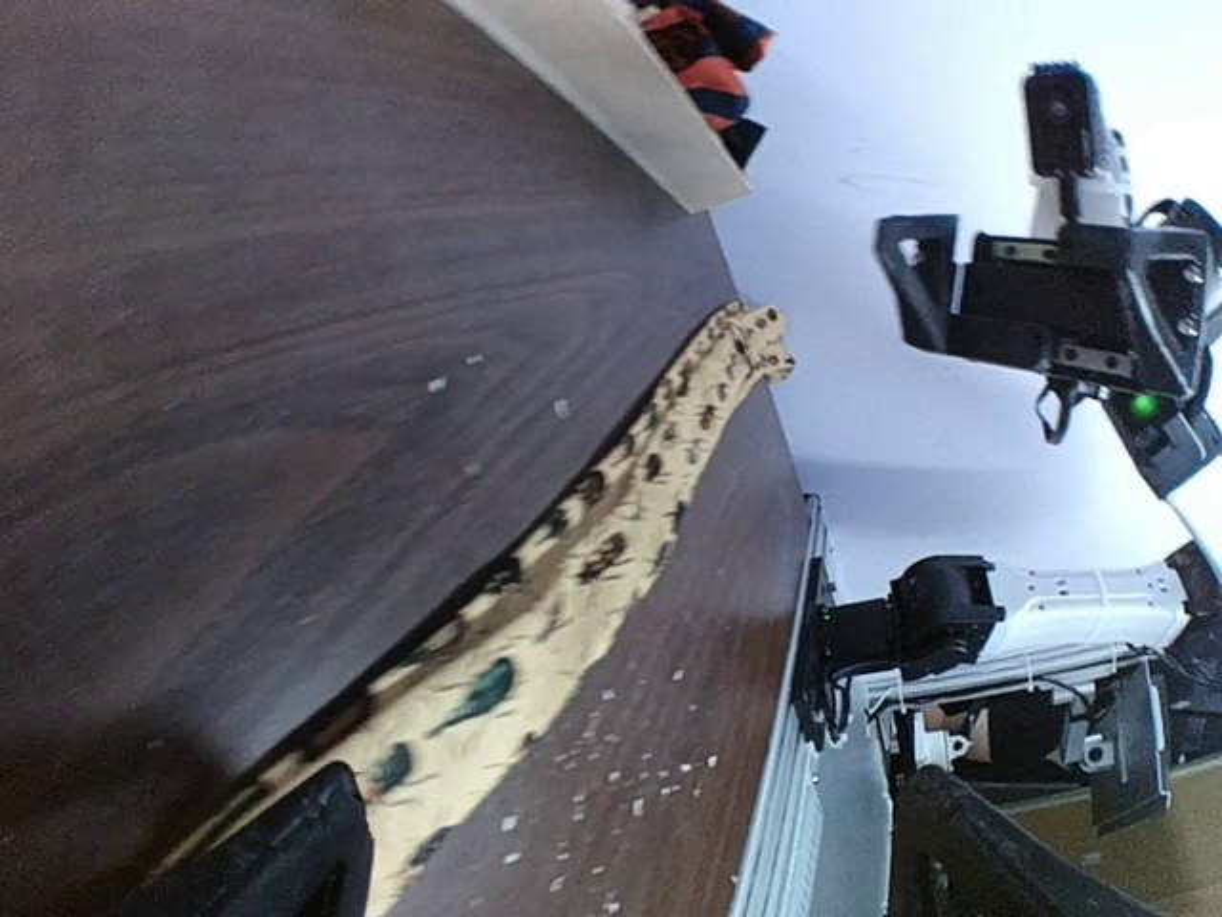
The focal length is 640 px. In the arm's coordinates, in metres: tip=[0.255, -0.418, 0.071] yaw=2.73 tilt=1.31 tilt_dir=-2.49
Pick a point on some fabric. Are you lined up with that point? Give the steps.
Fabric: at (451, 717)
Going straight down, the gripper lands at: (398, 803)
Gap right in the image ≈ 0.011 m
Gap up in the image ≈ 0.021 m
Image right, in the arm's axes = (cos(yaw), sin(yaw)) = (cos(2.73), sin(2.73)) = (-0.916, 0.400)
Image up, in the arm's axes = (-sin(yaw), cos(yaw)) = (-0.400, -0.916)
Move = gap right * image right + gap up * image up = 0.011 * (-0.916, 0.400) + 0.021 * (-0.400, -0.916) = (-0.018, -0.015) m
Target = tip + move = (0.255, -0.418) + (-0.018, -0.015) = (0.237, -0.433) m
Length of the move = sqrt((-0.018)^2 + (-0.015)^2) = 0.023 m
Lined up (within 0.02 m)? 0.023 >= 0.02, so no
